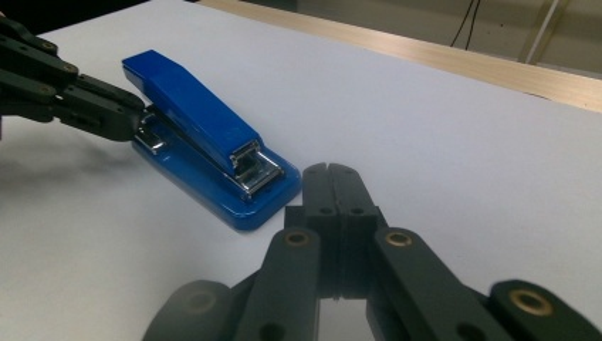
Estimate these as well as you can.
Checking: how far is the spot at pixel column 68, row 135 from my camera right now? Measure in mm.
Approximately 238 millimetres.
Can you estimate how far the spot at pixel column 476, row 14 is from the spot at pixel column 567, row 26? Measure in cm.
I'd say 28.1 centimetres.
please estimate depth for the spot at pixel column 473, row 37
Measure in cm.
The camera is 119.6 centimetres from the spot at pixel column 473, row 37.
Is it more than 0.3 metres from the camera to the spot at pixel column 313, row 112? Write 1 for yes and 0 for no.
0
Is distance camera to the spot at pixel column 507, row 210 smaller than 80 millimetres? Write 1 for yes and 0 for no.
0
